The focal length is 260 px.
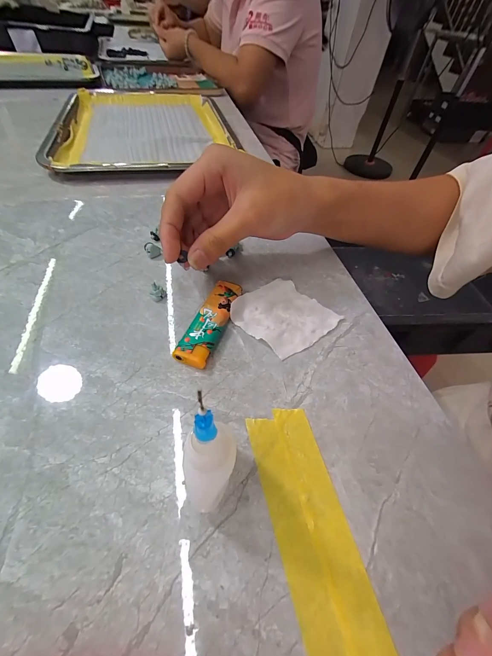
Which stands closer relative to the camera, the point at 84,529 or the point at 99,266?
the point at 84,529

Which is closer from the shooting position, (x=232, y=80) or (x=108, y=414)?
(x=108, y=414)

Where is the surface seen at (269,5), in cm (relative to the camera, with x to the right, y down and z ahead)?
(5.3, -71.9, 58.6)

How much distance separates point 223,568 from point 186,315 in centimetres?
15.0

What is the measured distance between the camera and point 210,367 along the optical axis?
179 mm

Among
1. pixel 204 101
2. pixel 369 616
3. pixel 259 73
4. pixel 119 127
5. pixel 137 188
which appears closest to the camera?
pixel 369 616

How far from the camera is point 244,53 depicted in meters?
0.621

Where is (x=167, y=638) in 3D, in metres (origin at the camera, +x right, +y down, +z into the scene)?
(-0.031, 0.122, 0.103)

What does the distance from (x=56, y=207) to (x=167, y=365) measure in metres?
0.242

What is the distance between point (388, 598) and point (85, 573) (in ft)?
0.429

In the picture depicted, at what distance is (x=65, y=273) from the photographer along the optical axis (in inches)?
8.75

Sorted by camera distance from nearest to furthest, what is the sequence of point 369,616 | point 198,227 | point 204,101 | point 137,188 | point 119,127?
point 369,616, point 198,227, point 137,188, point 119,127, point 204,101

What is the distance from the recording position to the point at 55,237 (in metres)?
0.250

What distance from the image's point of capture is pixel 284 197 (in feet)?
0.575

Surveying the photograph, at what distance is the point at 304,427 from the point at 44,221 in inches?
12.27

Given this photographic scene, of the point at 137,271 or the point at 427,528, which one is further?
the point at 137,271

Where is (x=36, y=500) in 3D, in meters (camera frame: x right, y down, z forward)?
(-0.101, 0.083, 0.127)

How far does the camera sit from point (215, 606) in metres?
0.109

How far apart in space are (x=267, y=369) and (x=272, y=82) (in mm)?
862

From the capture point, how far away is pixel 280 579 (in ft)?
0.379

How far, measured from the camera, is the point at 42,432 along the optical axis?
145 mm

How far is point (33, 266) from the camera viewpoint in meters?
0.224
